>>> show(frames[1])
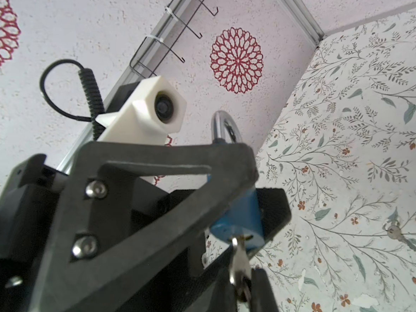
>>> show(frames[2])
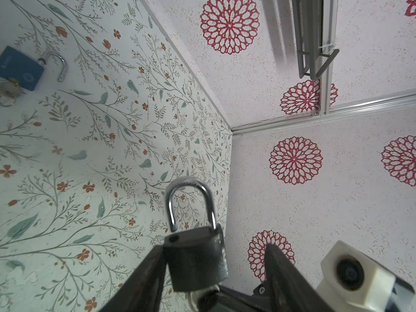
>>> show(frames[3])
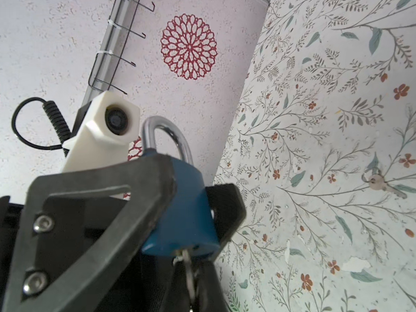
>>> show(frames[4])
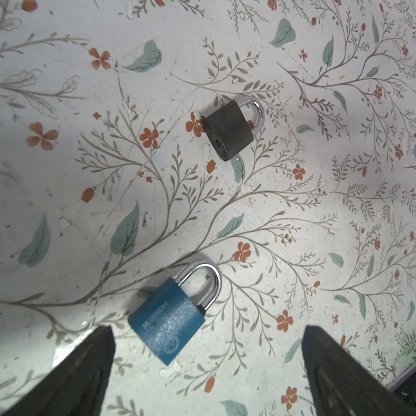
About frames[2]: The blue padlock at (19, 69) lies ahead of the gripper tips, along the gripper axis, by 0.184m.
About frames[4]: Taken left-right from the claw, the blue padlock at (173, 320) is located 0.020m to the left.
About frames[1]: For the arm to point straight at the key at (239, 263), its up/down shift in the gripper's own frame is 0.009m up.
